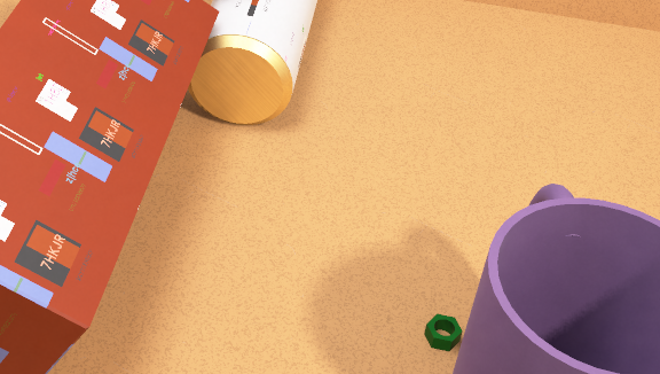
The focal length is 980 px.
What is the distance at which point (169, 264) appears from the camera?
419 millimetres

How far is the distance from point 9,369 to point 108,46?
0.136 meters

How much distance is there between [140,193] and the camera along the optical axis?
1.193 feet

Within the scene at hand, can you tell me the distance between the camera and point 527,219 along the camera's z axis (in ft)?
1.064

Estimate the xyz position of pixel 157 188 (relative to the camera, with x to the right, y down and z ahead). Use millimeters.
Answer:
(-79, 1, 453)

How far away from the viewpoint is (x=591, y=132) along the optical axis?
0.519 meters

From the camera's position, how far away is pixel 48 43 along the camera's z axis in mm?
381

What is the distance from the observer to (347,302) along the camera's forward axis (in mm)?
414

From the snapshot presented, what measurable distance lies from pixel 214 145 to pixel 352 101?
0.081 m

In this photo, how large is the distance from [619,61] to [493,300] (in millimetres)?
320

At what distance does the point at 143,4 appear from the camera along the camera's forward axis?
430 millimetres

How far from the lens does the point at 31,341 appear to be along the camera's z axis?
12.79 inches

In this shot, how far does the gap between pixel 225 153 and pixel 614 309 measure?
20.5 centimetres

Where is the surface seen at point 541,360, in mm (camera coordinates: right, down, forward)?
(61, 50, 284)

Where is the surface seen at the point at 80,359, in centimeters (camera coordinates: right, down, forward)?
(-9.5, 6.6, 37.9)

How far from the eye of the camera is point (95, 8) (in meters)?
0.409
